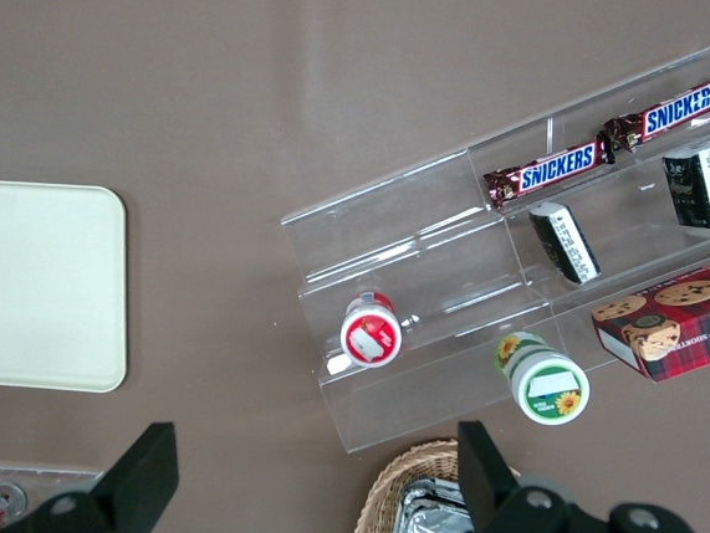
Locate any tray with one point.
(29, 283)
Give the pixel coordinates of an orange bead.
I can't tell, because I don't see any orange bead.
